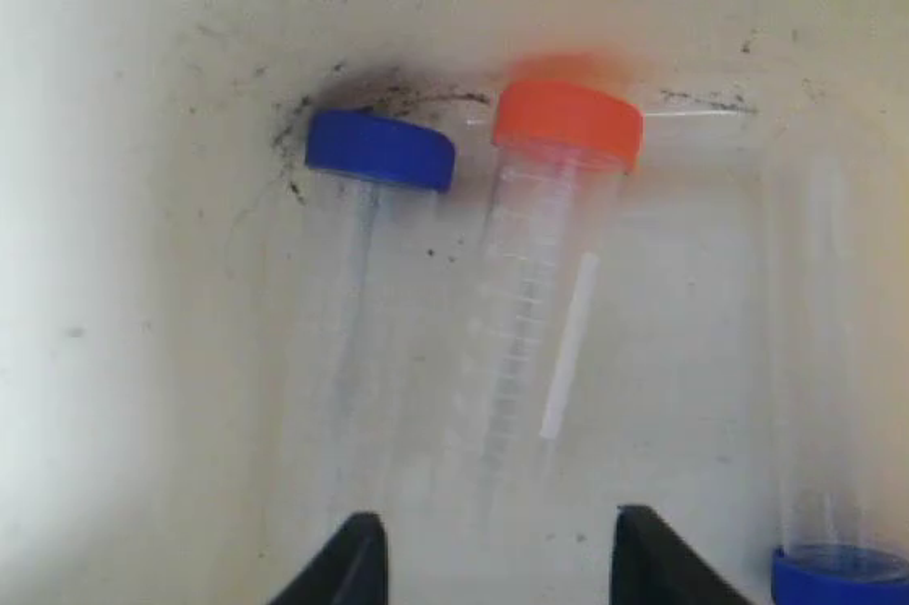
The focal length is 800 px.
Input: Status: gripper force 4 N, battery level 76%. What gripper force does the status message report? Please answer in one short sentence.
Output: The reported gripper force is 4 N.
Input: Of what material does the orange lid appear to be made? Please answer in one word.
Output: Plastic
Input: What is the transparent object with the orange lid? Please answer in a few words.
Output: A plastic screw-cap tube
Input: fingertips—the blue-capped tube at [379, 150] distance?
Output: around 10.6 centimeters
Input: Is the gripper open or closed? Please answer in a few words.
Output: The gripper is open.
